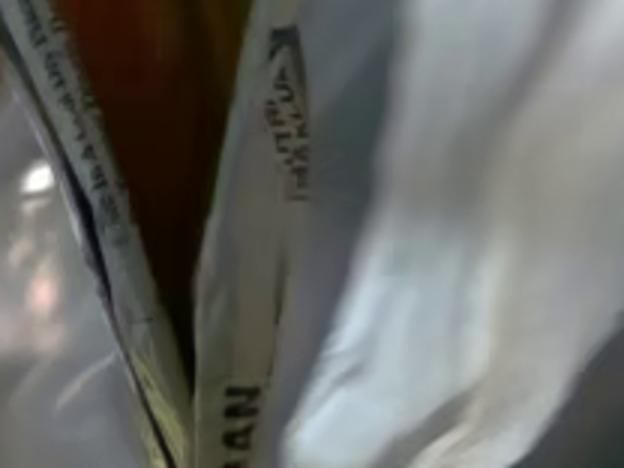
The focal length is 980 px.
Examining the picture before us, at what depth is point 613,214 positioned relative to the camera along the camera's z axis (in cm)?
21.4

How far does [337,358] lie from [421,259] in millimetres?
30

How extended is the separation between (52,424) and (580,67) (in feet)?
0.526

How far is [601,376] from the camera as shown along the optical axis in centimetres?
22.3

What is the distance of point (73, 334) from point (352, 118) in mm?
97

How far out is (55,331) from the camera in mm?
265

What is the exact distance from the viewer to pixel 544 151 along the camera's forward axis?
8.41 inches

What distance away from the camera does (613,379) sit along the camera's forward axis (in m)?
0.223

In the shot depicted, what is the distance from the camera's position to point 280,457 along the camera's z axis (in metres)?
0.228

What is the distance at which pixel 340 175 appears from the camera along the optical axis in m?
0.231

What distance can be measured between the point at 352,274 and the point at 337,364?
2.1 centimetres

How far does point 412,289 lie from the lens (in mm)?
223

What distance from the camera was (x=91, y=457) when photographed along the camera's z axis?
255mm

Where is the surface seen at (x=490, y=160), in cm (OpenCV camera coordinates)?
(3.8, -1.6, 21.7)

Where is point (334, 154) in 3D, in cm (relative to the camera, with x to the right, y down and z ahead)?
(0.5, -1.9, 23.3)

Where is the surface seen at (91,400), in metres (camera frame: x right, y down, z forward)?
(-0.059, 0.044, 0.255)
